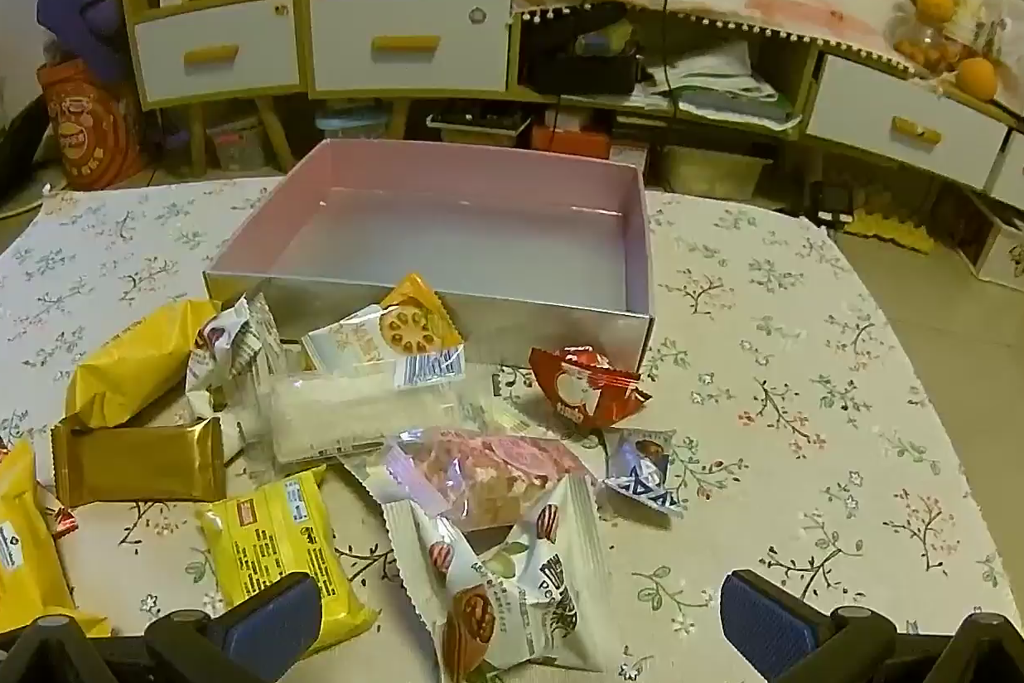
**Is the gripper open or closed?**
The gripper is open, with a wide gap between its jaws.

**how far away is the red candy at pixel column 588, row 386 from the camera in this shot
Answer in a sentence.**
The camera is 11.1 inches from the red candy at pixel column 588, row 386.

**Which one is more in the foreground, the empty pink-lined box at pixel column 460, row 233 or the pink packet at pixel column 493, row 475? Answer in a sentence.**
The pink packet is closest.

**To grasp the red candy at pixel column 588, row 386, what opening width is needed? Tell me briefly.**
Looks like 1.4 inches.

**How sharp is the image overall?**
Slightly soft and grainy

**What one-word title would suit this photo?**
Snacks

